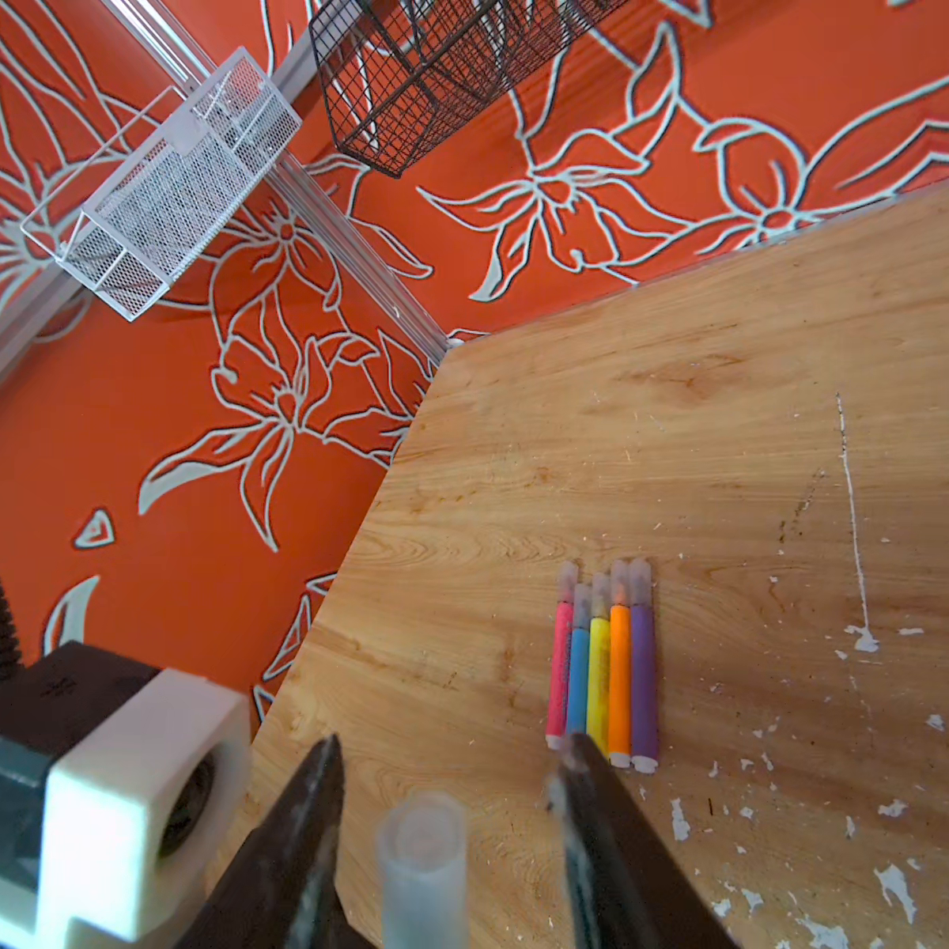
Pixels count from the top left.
- the purple plastic marker at column 640, row 578 sideways distance from gripper (inches): 5.7 right
- gripper advance to level with the purple plastic marker at column 640, row 578 (inches): 9.9
